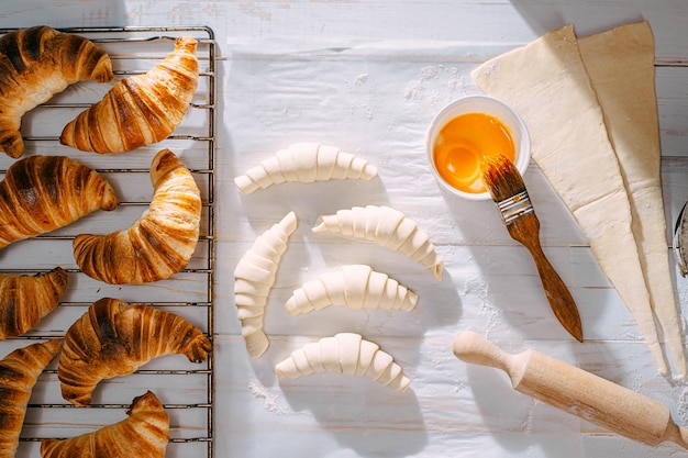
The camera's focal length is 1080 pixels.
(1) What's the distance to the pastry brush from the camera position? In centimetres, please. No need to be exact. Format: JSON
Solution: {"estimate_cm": 96}
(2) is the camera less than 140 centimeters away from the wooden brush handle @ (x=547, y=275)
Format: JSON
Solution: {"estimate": true}
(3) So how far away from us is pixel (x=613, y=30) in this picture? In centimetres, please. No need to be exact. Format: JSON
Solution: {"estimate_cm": 99}
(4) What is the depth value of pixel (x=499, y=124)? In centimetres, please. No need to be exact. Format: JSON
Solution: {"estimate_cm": 97}
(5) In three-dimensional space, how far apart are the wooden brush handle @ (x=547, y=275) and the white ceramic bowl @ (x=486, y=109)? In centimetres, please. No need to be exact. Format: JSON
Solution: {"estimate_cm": 16}
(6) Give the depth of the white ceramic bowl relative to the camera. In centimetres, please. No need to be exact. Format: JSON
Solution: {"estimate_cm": 96}
